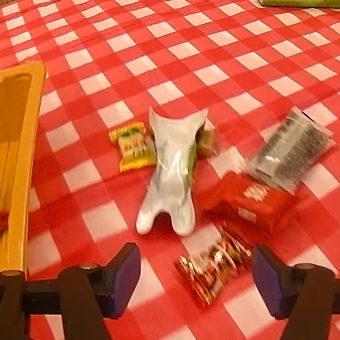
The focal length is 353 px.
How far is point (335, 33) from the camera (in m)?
0.428
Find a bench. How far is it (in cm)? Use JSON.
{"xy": [300, 79], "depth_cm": 35.9}
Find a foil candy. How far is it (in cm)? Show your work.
Position in the image: (214, 270)
Edges: (188, 288), (238, 238)
Apparent size = √((238 − 188)² + (288 − 238)²) = 71 px
True size ≈ 4.8 cm
Distance from the camera = focal length × true size ÷ apparent size = 353 × 4.8 ÷ 71 = 23.9 cm
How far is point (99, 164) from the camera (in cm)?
28.6
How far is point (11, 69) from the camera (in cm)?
26.9
